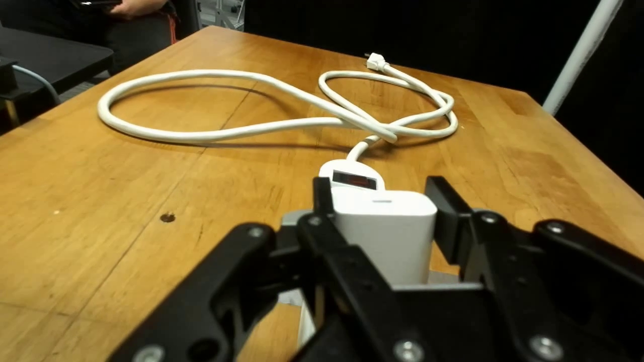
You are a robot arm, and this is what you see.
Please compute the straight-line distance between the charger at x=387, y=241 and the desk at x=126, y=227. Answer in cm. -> Somewhere around 16.8 cm.
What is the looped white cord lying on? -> The looped white cord is lying on a wooden tabletop.
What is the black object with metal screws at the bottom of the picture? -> A gripper
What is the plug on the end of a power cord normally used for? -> It is normally pushed into an outlet to supply electricity.
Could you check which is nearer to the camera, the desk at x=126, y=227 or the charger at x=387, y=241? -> The charger is closer.
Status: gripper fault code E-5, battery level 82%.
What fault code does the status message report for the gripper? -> The gripper fault code is E-5.
